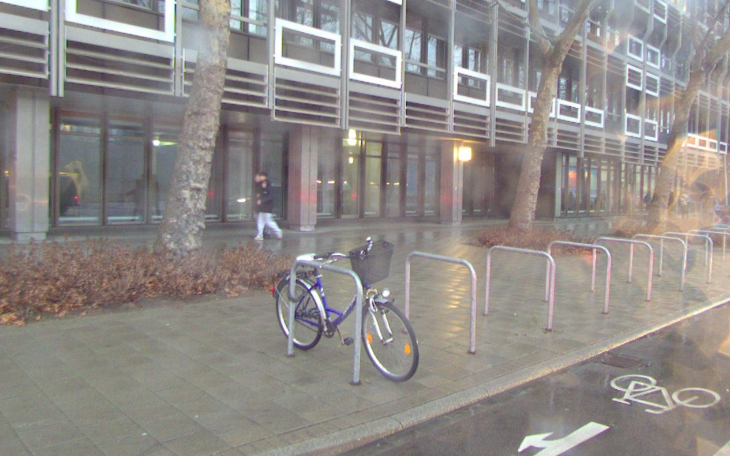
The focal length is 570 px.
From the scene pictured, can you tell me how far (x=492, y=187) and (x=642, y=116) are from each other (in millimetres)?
9406

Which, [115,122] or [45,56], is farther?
[115,122]

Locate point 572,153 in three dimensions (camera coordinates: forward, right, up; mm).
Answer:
(28149, 10117, 3532)

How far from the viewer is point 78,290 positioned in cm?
674

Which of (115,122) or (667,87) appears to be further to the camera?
(667,87)

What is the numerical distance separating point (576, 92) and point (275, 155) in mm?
17014

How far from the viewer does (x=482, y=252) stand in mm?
13400

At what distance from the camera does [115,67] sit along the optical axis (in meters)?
11.4

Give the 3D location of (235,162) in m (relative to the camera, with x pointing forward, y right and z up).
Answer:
(19.42, -4.43, 2.17)

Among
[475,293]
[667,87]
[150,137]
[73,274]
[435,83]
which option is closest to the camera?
[73,274]

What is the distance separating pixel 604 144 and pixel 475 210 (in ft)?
22.6

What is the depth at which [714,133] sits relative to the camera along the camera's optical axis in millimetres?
44710

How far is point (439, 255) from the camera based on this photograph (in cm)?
1253

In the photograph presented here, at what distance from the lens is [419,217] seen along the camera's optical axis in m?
24.2

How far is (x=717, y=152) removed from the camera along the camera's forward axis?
41.4 meters

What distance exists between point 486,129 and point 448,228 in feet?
13.3

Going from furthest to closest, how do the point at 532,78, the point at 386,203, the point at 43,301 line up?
the point at 532,78 → the point at 386,203 → the point at 43,301

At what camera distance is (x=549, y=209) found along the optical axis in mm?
27439

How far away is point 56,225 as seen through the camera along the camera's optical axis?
570 inches

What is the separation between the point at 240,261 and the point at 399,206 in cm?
1706

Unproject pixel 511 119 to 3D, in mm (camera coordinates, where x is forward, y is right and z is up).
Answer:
(23413, 5961, 4280)

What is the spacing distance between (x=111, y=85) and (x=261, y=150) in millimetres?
11933
